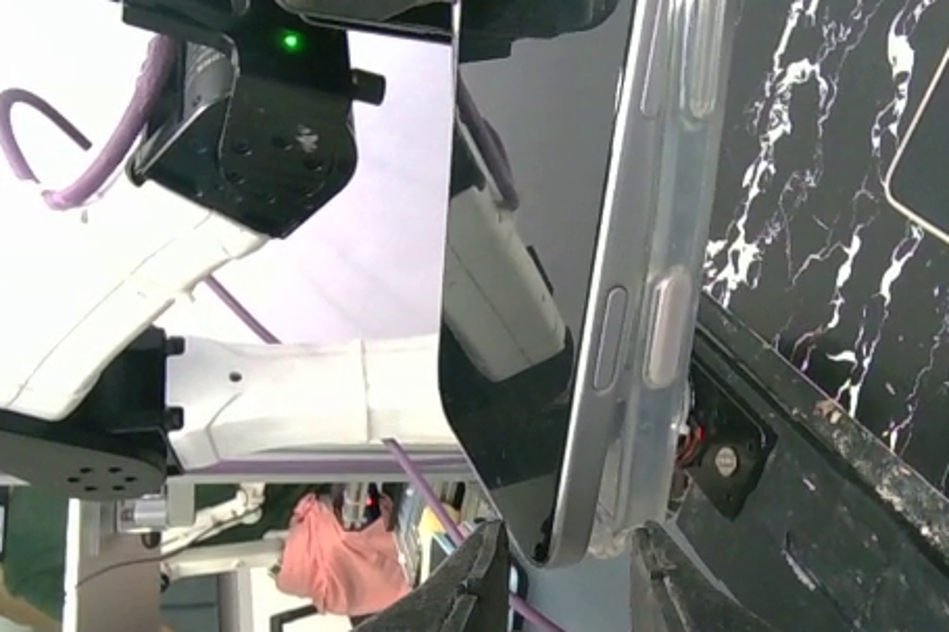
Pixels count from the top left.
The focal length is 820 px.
**quick check: the case located at x=655, y=192 left or right of the tool tip
1. right
2. left**
1.

